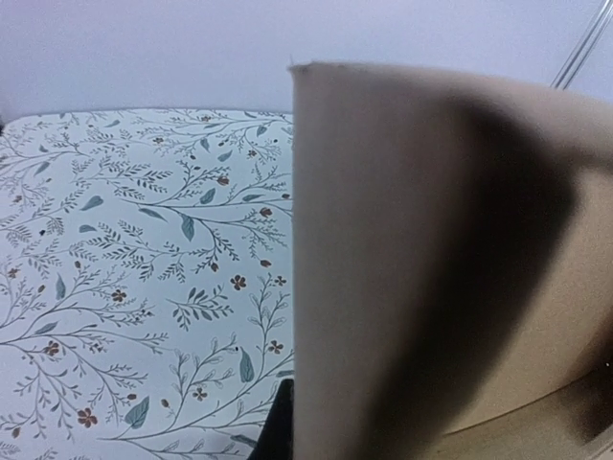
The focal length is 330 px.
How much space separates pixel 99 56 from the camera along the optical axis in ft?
1.257

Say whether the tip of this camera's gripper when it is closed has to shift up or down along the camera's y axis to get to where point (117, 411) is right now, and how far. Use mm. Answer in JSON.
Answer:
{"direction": "down", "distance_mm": 111}

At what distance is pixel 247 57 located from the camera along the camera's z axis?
0.463m

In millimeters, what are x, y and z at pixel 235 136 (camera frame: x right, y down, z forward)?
(-106, -137, 487)

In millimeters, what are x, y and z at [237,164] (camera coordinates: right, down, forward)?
(-94, -85, 448)

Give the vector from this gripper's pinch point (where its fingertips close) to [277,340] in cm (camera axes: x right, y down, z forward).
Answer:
(-2.6, 6.1, 21.6)

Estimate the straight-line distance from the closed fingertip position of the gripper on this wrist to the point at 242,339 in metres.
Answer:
0.224

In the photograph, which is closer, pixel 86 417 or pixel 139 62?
pixel 86 417

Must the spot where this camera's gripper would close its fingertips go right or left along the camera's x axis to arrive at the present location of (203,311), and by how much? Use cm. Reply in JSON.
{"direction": "left", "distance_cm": 10.0}

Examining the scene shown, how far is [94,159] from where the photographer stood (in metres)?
0.387

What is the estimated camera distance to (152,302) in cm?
29.7

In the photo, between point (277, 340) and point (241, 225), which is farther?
point (241, 225)

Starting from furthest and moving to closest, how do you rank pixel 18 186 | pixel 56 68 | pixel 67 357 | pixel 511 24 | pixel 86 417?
pixel 511 24 > pixel 56 68 > pixel 18 186 > pixel 67 357 > pixel 86 417

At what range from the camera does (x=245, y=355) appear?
292mm

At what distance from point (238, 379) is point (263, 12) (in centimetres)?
47.3

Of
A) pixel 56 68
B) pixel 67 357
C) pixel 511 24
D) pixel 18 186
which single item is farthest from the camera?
pixel 511 24

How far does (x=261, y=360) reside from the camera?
29.2 cm

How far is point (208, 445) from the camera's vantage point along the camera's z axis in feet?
0.753

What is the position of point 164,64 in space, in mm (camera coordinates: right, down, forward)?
(-216, -248, 433)

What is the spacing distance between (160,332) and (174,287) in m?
0.051

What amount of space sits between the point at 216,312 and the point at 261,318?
46 millimetres

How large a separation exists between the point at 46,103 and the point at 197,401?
519 mm

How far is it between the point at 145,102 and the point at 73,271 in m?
0.316

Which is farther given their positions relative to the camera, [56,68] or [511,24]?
[511,24]

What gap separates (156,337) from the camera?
10.91 inches

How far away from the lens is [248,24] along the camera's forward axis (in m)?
0.417

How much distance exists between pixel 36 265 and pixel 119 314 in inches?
4.75
